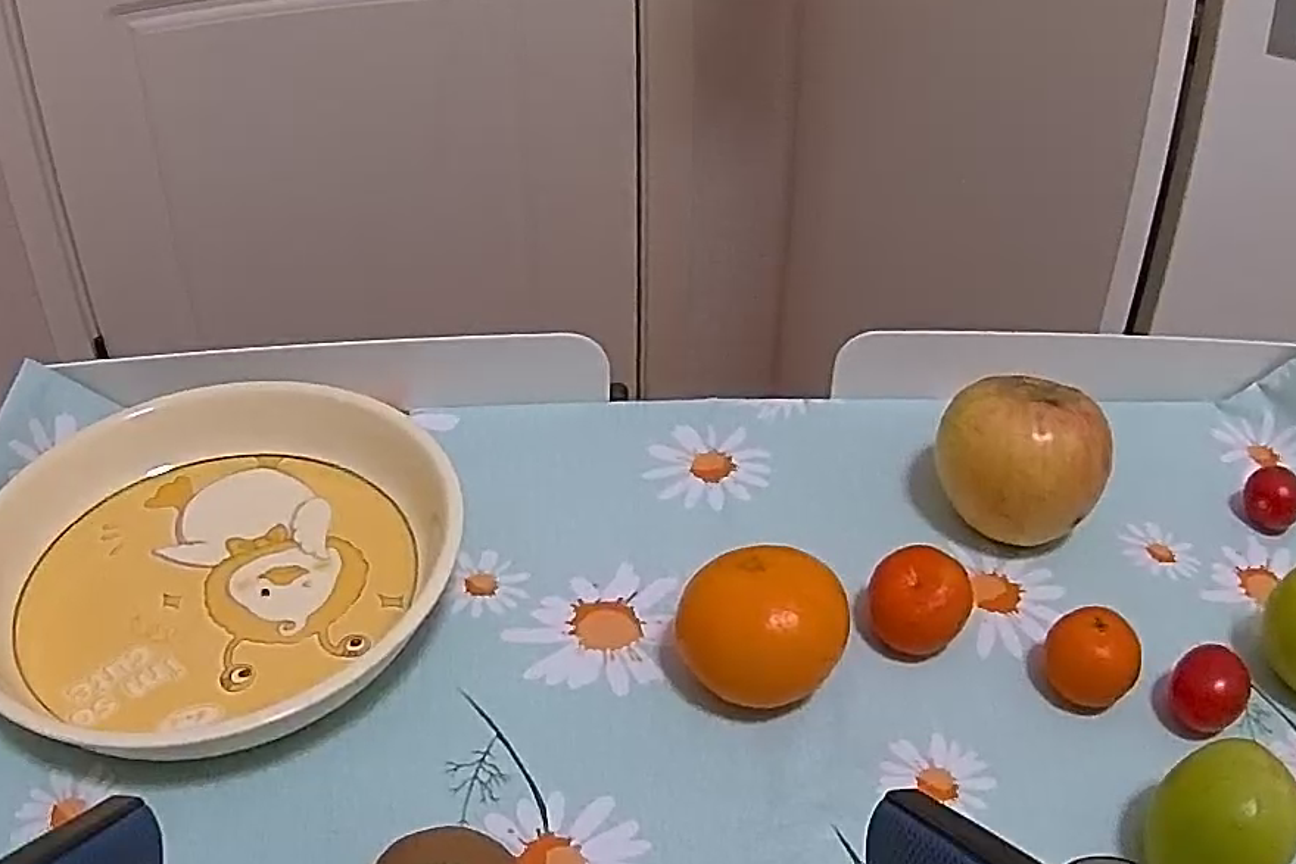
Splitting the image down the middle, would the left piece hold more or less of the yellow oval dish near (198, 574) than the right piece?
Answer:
More
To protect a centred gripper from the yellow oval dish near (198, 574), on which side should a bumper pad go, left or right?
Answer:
Left
